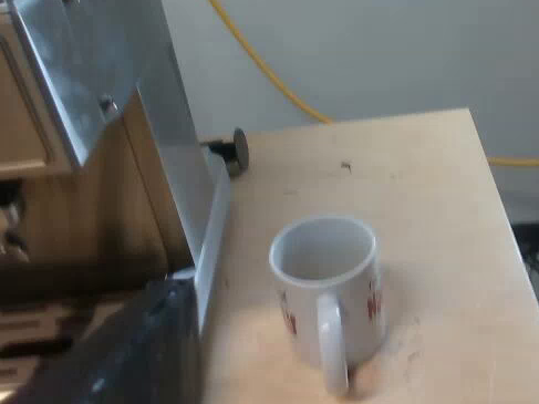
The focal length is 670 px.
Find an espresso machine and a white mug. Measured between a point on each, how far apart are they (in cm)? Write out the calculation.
Espresso machine: pixel (116, 200), depth ~ 52.8 cm
White mug: pixel (323, 258), depth ~ 55.2 cm
Difference across the image ~ 16.6 cm
Depth difference = 55.2 - 52.8 = 2.4 cm
Straight-line distance = sqrt(difference across the image**2 + depth difference**2) = sqrt(16.6**2 + 2.4**2) = 16.8 cm
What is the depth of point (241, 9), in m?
1.33
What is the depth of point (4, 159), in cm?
37.6
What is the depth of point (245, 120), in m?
1.47
